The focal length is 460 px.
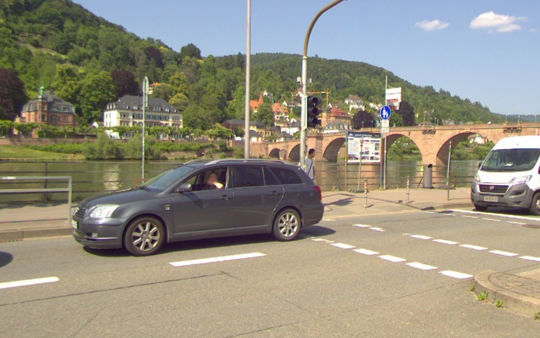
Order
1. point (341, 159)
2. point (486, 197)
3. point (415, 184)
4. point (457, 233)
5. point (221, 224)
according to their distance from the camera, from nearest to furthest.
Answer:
point (221, 224), point (457, 233), point (486, 197), point (341, 159), point (415, 184)

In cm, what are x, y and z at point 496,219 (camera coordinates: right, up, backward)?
(574, -123, -1143)

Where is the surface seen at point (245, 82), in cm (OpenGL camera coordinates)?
(-66, 221, -1212)

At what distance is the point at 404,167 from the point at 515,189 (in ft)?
24.6

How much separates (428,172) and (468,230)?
12038mm

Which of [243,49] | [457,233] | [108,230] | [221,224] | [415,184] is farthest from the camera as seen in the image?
[415,184]

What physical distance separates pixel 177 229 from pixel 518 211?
10.5 meters

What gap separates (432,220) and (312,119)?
419 centimetres

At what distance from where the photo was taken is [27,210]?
35.1 ft

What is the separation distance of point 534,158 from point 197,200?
1103 centimetres

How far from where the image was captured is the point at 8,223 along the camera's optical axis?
919 centimetres

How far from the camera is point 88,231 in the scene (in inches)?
277

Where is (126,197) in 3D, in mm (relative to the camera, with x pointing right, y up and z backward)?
(-2207, -419, -7167)

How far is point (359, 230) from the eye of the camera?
9.55 meters

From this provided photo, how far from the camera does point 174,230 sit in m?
7.54

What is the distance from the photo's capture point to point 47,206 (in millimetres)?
11500

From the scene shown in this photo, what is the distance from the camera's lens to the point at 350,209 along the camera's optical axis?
1336 cm

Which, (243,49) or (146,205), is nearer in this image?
(146,205)

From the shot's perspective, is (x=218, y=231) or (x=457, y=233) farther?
(x=457, y=233)

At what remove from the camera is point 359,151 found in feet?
62.8

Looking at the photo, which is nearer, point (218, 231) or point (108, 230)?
point (108, 230)

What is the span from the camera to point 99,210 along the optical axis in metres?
7.14

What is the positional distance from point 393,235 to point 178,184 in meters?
4.32
